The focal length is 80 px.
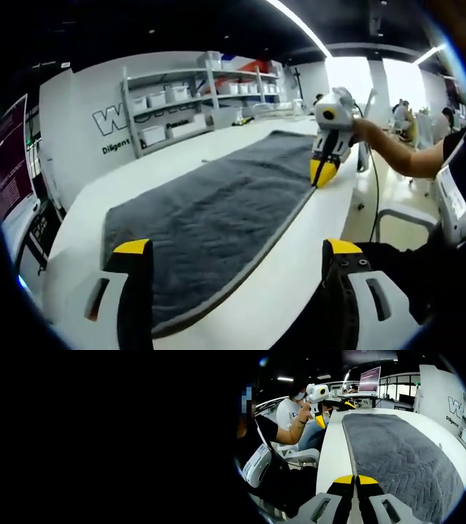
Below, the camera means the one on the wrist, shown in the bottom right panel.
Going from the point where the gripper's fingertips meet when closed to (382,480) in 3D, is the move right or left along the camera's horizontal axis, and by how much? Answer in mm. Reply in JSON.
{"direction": "right", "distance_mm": 34}

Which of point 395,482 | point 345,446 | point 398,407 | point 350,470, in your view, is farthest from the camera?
point 398,407

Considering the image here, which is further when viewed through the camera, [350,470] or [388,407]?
[388,407]

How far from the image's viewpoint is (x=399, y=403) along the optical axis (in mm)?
1816

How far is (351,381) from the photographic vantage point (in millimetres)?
4575

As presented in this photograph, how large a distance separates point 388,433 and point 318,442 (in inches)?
19.17

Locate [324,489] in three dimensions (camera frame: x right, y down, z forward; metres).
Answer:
(-0.047, 0.080, 0.098)

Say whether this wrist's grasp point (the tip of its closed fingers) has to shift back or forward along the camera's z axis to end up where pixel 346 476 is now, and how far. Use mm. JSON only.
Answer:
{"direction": "back", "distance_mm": 26}

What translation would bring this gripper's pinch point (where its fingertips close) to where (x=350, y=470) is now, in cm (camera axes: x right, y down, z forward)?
(-1.7, -0.1, 0.6)

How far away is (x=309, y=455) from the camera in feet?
1.322

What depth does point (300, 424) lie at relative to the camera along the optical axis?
0.311 metres

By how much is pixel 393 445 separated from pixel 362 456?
3.55 inches

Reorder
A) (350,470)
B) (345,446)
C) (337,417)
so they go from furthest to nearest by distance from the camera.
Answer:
1. (337,417)
2. (345,446)
3. (350,470)

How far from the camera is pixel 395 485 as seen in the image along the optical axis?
0.096 metres

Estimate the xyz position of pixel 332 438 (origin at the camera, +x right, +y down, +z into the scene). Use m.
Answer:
(-0.064, -0.005, 0.223)

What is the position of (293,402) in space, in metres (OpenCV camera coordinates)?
(-0.583, -0.366, 0.495)

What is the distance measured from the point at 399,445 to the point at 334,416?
375mm

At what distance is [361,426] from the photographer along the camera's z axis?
28.0 centimetres

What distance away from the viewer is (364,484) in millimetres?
80

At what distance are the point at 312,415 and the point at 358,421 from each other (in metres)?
0.184

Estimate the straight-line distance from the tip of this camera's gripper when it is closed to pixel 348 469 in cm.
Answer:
2.3

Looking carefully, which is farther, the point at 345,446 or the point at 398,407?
the point at 398,407

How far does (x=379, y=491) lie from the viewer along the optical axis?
0.065m

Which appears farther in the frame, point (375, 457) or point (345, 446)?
point (345, 446)

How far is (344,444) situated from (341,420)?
0.614ft

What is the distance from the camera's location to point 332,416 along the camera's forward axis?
1.390 ft

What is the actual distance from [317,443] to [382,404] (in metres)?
2.518
